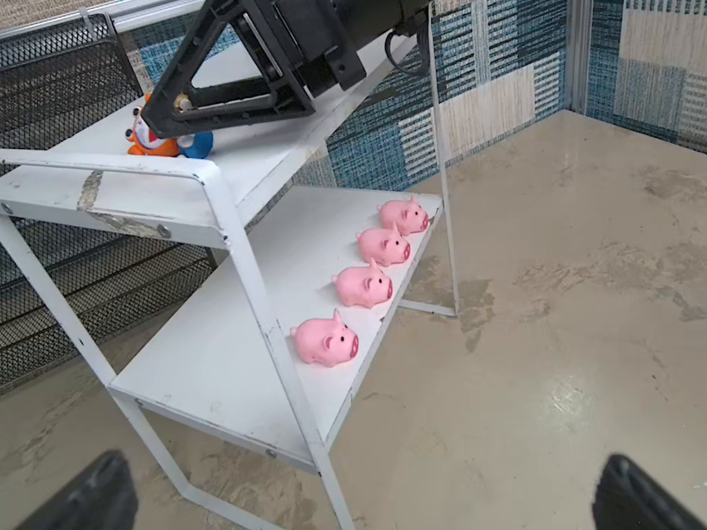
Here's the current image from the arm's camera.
<question>For this image, is the camera closer to pixel column 677, row 19 or not, when compared with pixel column 163, row 211?</question>
<answer>No.</answer>
<question>Along the viewing direction, how far away is pixel column 80, row 516?</question>
<answer>83 mm.</answer>
<question>Looking at this photo, is pixel column 250, row 284 farther from the camera than pixel column 471, row 329?</question>
<answer>No.</answer>
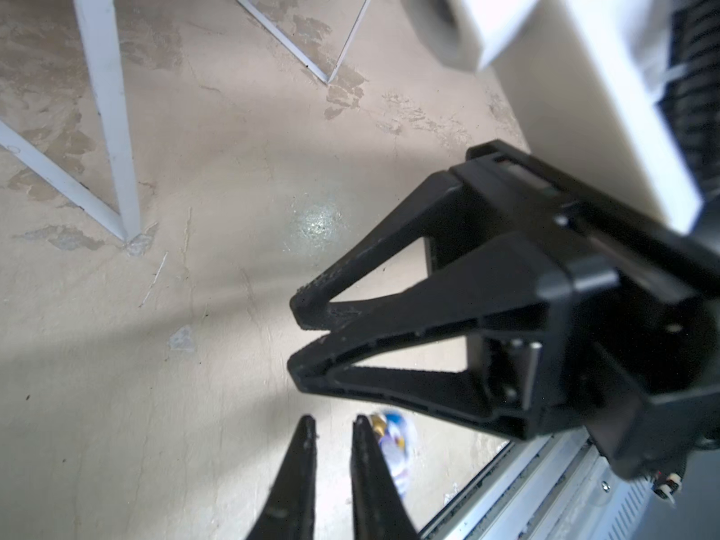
<question>Along the viewing direction, how far away is pixel column 598, row 216?</question>
<answer>81 mm.</answer>
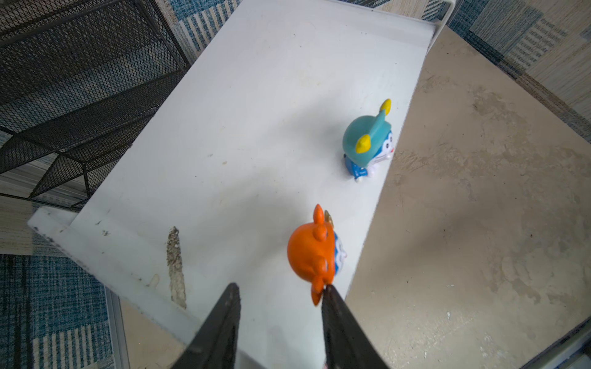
<question>Along the viewing direction, how far away is pixel column 317, row 191?</question>
<answer>147 mm.</answer>
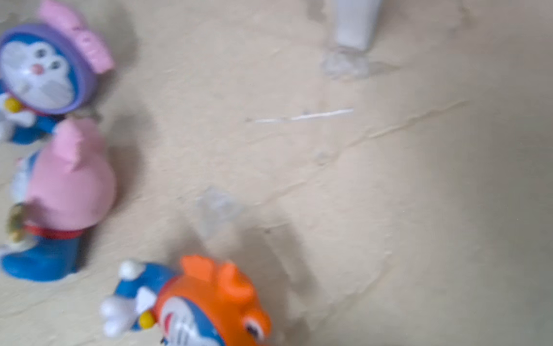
<question>Along the viewing direction, how far away is pixel column 74, row 102?</question>
<answer>130 mm.</answer>
